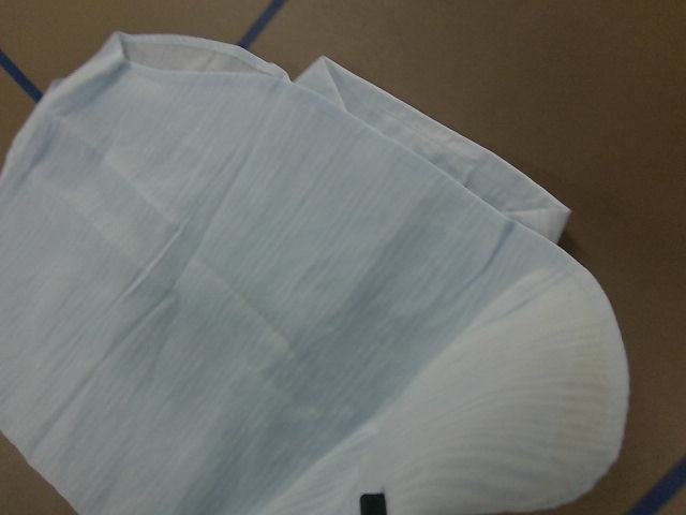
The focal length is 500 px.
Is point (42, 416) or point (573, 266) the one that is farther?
point (42, 416)

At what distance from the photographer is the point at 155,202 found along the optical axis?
380 mm

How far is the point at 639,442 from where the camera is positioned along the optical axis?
0.929ft

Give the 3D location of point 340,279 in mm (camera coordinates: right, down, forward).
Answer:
(-3, 16, 336)

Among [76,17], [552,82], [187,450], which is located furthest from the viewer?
[76,17]

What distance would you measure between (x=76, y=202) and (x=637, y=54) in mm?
416

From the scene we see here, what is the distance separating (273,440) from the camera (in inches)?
13.23

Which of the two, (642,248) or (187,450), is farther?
(187,450)

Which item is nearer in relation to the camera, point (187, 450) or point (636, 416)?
point (636, 416)

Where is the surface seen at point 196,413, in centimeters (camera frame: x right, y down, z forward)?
(-10.5, 11.2, 35.3)

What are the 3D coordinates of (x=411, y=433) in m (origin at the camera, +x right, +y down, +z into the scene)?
(0.030, 0.081, 0.225)

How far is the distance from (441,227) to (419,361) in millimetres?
87

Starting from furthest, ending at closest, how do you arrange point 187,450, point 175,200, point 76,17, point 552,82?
1. point 76,17
2. point 175,200
3. point 187,450
4. point 552,82

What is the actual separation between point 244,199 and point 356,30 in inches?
5.72

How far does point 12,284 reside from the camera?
0.406m

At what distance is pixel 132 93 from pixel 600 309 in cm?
37.1

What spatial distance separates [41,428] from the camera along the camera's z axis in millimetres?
381

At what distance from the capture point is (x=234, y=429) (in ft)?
1.128

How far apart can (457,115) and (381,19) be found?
0.091 meters

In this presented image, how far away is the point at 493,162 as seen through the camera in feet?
1.052

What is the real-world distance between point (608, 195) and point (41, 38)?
0.471m

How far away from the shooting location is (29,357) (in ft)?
1.276

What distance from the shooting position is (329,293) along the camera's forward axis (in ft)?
1.107
